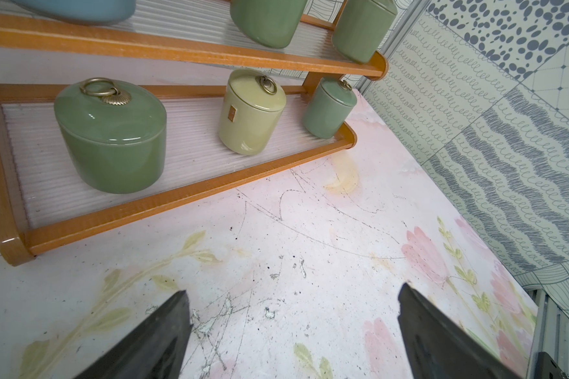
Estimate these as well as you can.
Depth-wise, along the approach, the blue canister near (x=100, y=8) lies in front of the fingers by 9.8cm.
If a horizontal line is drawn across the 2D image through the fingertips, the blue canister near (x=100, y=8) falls above it.
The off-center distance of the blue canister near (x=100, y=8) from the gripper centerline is 11.8cm left.
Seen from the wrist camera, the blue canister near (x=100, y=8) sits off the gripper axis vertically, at 11.6cm up.
